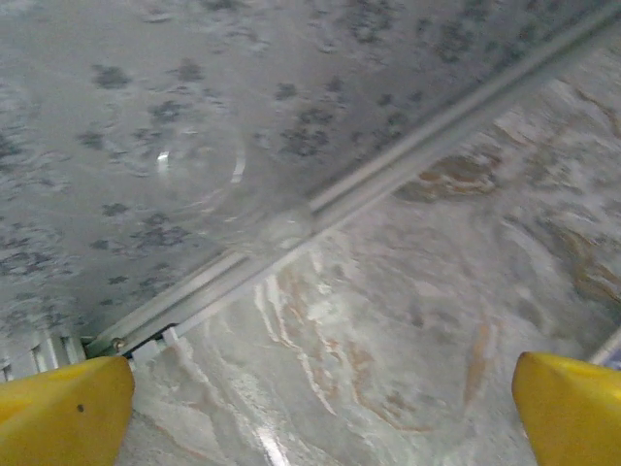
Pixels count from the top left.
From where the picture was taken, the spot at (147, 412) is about 0.260 m away.
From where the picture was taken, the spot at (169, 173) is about 0.207 m away.
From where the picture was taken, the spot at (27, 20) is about 0.120 m away.
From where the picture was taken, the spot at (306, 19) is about 0.173 m away.
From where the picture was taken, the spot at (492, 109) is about 0.272 m away.
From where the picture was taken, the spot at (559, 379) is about 0.075 m away.
